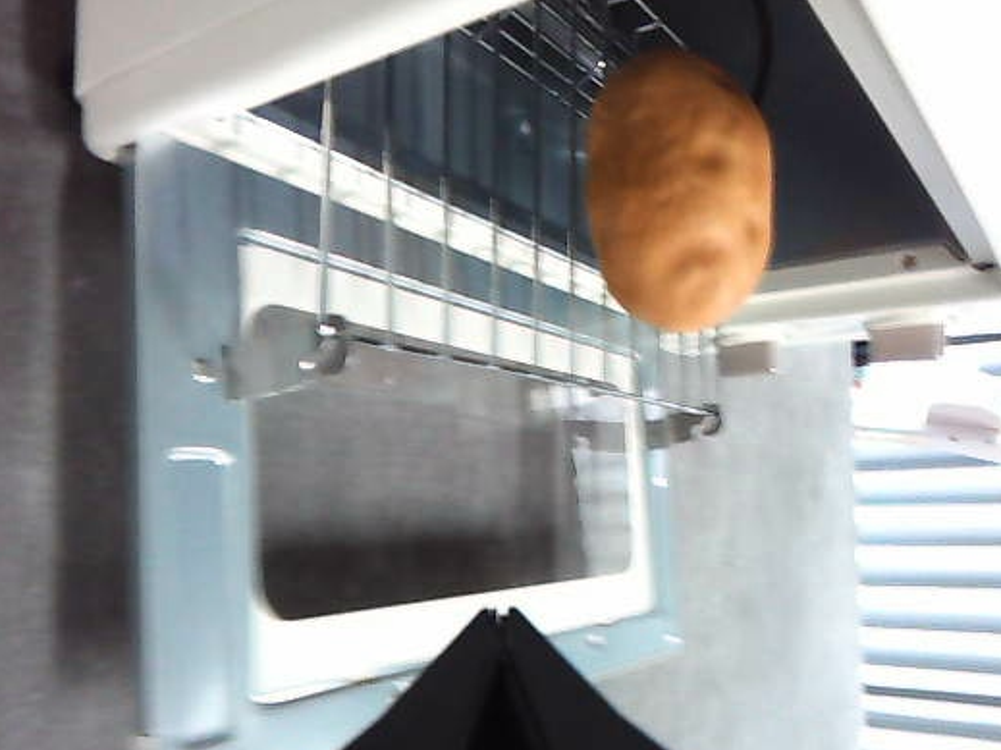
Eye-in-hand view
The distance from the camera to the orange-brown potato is 262 millimetres.
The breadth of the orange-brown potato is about 60 millimetres.
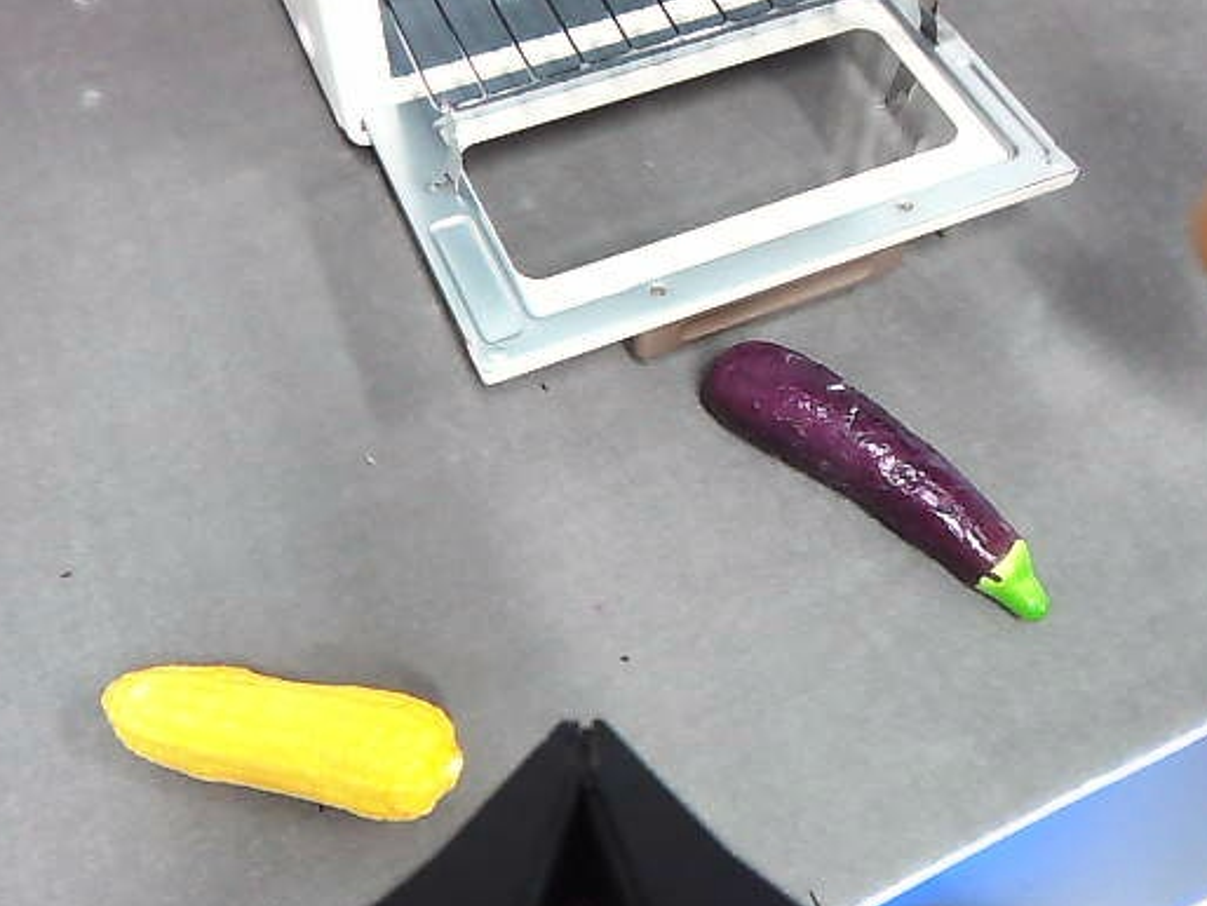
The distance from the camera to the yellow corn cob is 374 millimetres.
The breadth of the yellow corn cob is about 41 millimetres.
